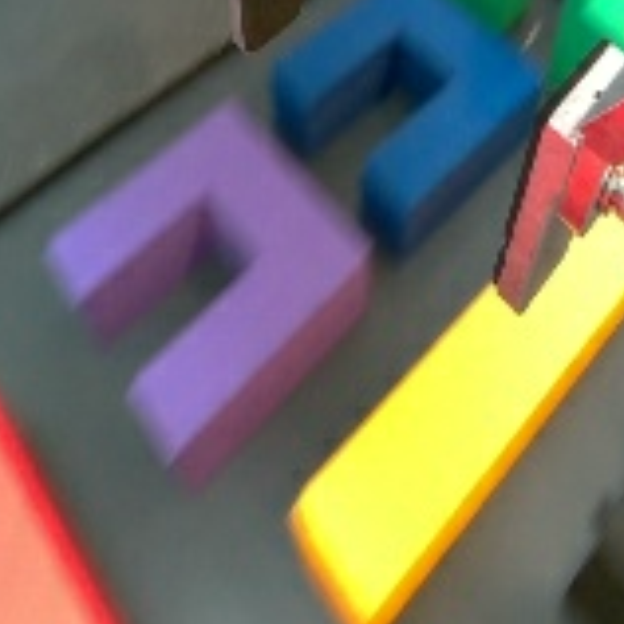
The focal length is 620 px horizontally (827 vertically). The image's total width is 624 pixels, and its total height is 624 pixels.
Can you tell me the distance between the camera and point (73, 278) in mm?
261

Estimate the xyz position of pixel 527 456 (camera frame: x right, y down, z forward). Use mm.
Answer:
(87, 43, 248)

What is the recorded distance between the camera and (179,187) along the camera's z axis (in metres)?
0.280

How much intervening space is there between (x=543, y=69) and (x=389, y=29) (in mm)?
98

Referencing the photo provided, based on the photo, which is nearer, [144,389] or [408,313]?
[144,389]

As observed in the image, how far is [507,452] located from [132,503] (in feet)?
0.474

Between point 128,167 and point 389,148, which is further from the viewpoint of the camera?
point 128,167

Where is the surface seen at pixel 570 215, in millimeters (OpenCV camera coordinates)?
(45, -13, 104)

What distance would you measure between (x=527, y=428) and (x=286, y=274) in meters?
0.104

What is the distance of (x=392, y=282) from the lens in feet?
0.944

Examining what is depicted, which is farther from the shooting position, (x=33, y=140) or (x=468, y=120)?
(x=33, y=140)

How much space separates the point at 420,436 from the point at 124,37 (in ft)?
0.751

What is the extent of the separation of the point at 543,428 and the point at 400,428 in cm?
7.4

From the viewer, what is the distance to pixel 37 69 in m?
0.311

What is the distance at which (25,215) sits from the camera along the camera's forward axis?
1.040ft

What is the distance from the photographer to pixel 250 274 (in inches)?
10.12

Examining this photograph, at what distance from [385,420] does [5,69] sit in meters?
0.229

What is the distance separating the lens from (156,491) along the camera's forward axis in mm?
252

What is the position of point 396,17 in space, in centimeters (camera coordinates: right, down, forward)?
(4.5, -11.8, 32.1)

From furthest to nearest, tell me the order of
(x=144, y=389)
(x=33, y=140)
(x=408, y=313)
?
1. (x=33, y=140)
2. (x=408, y=313)
3. (x=144, y=389)

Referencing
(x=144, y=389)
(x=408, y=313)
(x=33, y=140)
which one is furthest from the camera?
(x=33, y=140)

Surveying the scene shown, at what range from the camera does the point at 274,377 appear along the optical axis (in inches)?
9.84

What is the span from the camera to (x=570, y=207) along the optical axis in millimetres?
103
